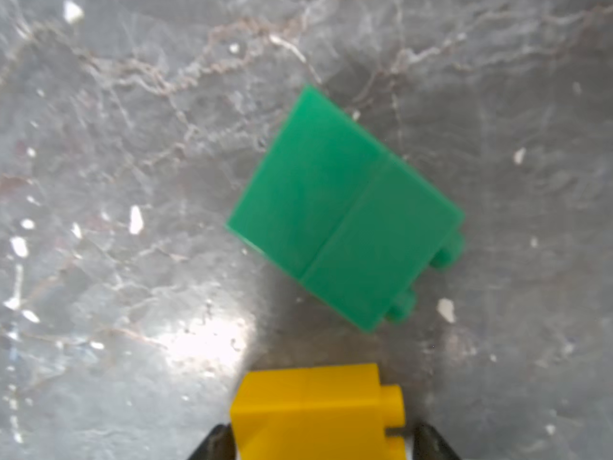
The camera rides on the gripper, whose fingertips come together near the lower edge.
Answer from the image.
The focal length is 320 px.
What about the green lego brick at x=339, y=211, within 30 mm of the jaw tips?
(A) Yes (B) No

(B)

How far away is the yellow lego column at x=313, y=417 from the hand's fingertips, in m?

0.020 m

